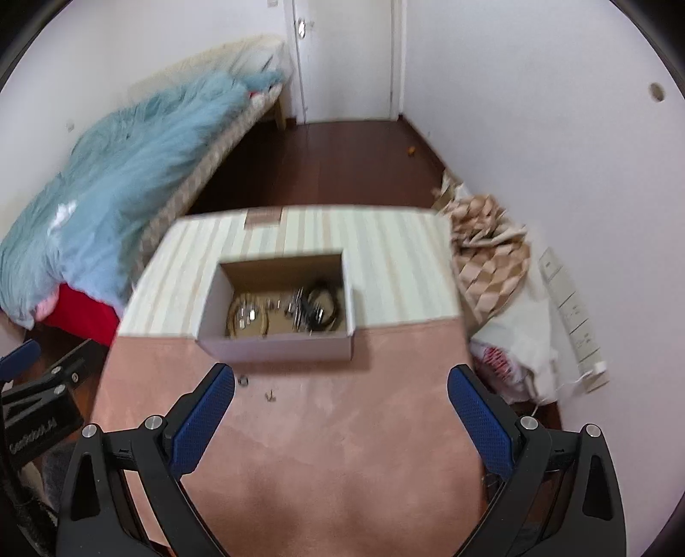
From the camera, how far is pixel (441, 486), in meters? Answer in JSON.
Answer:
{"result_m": 0.219}
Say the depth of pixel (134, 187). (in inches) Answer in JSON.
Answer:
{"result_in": 16.9}
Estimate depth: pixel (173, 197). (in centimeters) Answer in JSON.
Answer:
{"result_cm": 58.6}
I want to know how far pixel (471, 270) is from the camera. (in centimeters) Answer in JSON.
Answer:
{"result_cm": 72.2}
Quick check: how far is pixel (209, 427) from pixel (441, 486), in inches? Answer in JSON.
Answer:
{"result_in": 10.7}
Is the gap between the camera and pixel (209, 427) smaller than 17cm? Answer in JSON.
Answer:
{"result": true}
